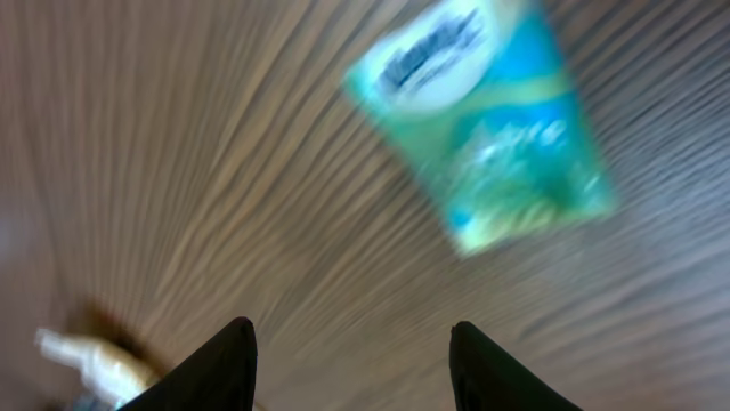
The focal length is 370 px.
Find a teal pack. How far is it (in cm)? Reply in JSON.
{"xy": [460, 85], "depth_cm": 9.5}
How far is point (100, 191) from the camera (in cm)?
23.8
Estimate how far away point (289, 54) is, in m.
0.141
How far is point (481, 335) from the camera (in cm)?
8.1
